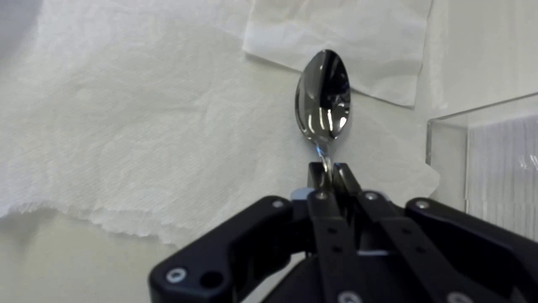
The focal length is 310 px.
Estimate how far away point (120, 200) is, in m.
0.16
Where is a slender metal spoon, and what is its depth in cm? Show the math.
Location: (323, 97)
Edge pixels: (296, 118), (347, 118)
Span in the image = 347 - 296 = 51 px
Physical span ~ 3.1 cm
Distance = focal length * physical span / span in the image = 310 * 3.1 / 51 = 18.8 cm
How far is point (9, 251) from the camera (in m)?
0.15
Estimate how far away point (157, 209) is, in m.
0.17
